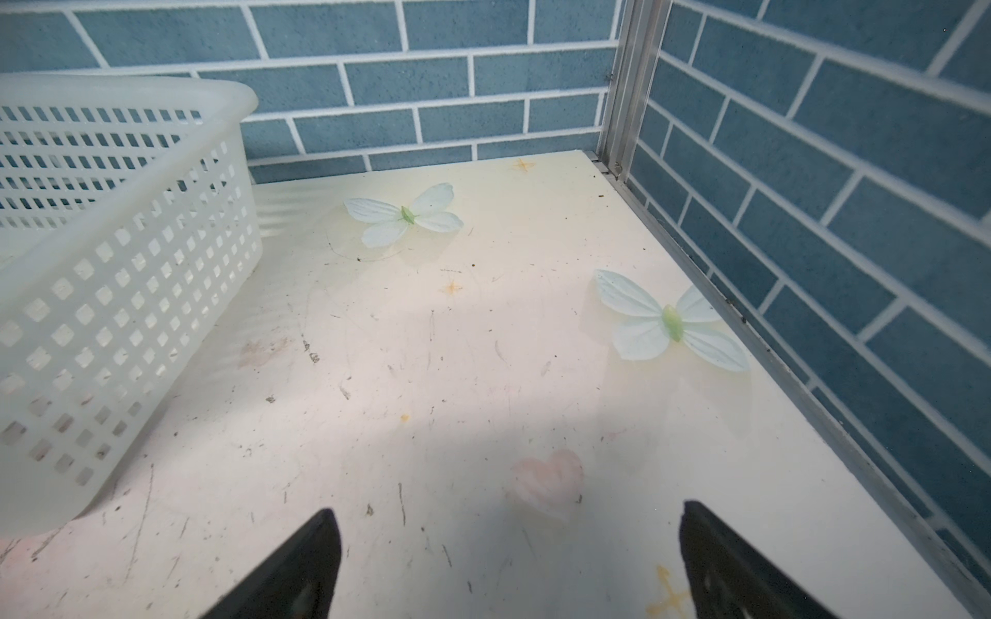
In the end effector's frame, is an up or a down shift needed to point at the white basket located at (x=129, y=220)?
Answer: up
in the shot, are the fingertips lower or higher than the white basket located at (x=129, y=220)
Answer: lower
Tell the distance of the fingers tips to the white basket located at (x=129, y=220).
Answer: 19.7 cm
